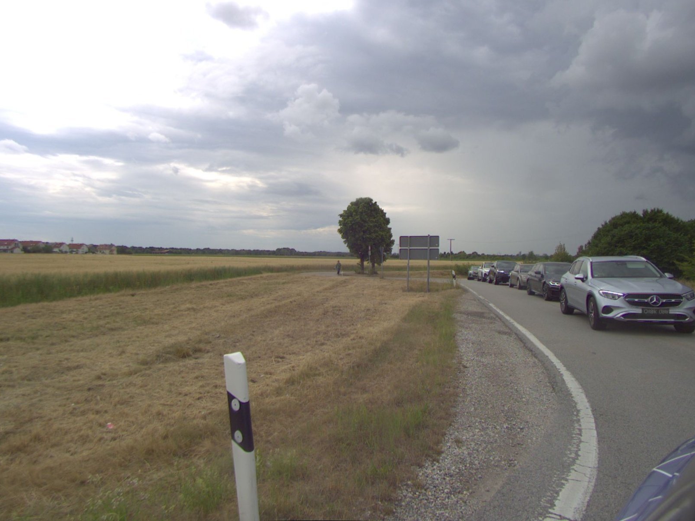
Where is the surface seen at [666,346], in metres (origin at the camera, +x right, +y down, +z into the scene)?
(5.56, 1.45, 7.92)

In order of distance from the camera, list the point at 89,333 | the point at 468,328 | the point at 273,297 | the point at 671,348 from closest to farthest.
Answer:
the point at 671,348, the point at 89,333, the point at 468,328, the point at 273,297

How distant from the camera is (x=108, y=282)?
62.4ft

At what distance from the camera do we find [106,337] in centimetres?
836

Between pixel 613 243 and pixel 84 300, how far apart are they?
161ft

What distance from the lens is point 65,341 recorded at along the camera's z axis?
7929 mm

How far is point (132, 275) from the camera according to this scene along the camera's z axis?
21.1 metres

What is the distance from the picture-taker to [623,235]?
46204mm

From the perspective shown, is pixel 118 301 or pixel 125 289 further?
pixel 125 289

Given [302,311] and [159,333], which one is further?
[302,311]

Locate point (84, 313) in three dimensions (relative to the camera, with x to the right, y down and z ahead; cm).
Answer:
(-717, 140, 1136)

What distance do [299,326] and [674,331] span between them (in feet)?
25.8

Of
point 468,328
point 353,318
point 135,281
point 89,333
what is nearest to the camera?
point 89,333

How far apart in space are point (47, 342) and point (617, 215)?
62.7 metres

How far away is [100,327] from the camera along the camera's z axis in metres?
9.33

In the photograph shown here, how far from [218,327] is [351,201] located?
40.2 m

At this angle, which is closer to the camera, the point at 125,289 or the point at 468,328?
the point at 468,328

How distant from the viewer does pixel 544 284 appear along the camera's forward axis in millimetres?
17791

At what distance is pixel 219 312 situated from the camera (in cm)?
1282

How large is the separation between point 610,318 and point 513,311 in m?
3.51

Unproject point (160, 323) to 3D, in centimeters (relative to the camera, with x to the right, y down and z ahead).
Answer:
(-476, 153, 1070)

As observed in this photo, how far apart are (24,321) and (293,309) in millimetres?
6908

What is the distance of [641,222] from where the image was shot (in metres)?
52.2
